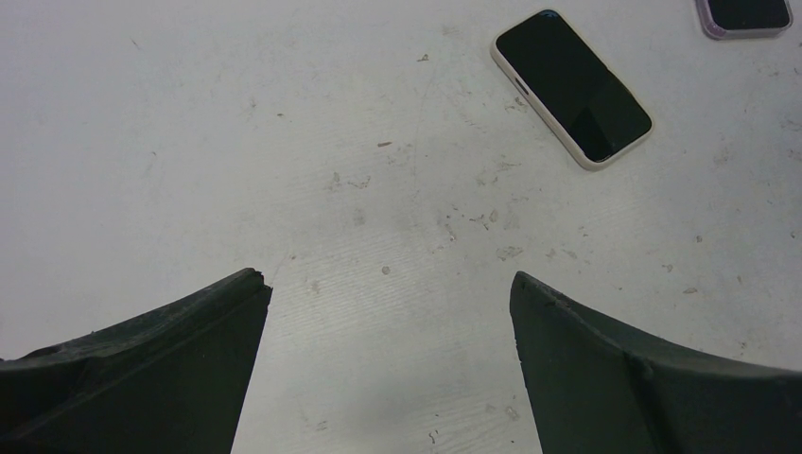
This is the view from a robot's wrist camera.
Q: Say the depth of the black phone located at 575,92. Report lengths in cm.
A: 35.2 cm.
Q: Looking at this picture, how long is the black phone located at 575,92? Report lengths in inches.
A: 5.8 in.
